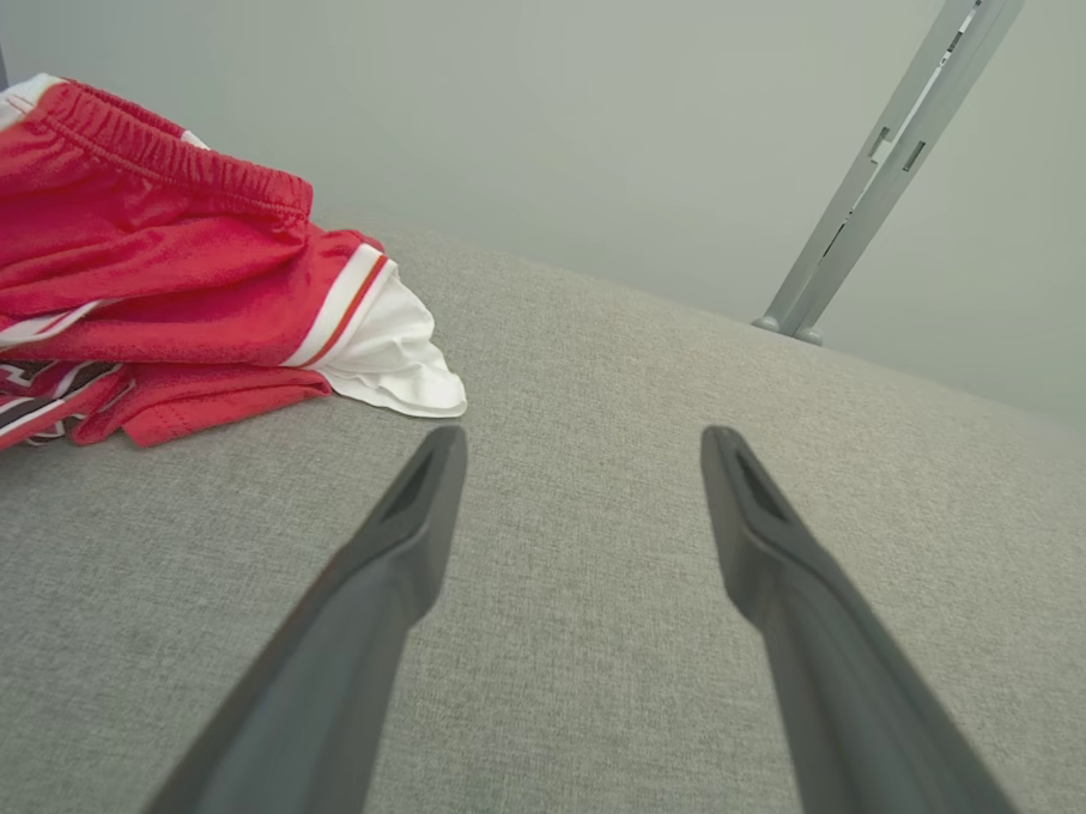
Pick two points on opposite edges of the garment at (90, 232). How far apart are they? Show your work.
Real size ≈ 12.2 cm
Endpoints: (63, 79), (127, 436)
Size in pixels = √((127 − 63)² + (436 − 79)²) = 363 px
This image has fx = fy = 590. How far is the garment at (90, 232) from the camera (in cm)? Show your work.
Distance = focal length × real size ÷ size in pixels = 590 × 12.2 ÷ 363 = 19.8 cm
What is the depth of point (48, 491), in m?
0.197
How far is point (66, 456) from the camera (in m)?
0.208
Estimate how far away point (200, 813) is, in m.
0.049
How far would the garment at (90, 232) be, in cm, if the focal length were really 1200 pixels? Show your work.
Distance = focal length × real size ÷ size in pixels = 1200 × 12.2 ÷ 363 = 40.3 cm
